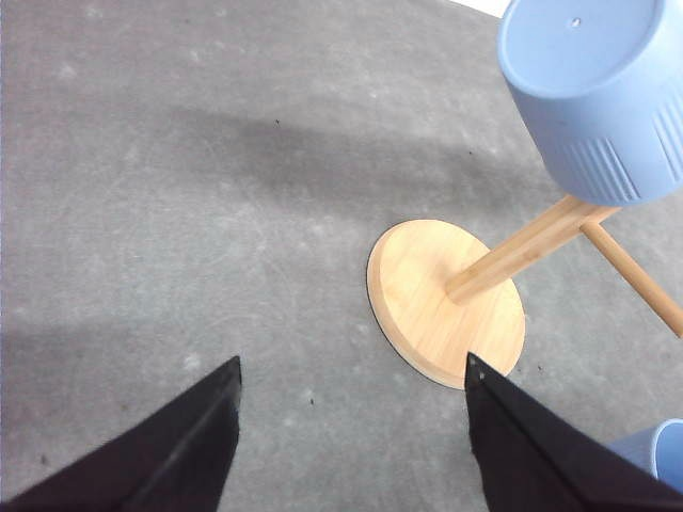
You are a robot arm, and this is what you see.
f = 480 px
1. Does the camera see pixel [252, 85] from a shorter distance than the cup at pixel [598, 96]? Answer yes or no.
no
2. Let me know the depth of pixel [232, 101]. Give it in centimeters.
about 41.9 centimeters
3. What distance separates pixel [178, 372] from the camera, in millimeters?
about 290 millimeters
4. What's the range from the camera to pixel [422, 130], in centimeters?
about 52.4 centimeters
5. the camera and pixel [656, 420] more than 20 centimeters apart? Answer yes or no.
yes
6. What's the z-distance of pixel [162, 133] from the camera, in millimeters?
about 370 millimeters
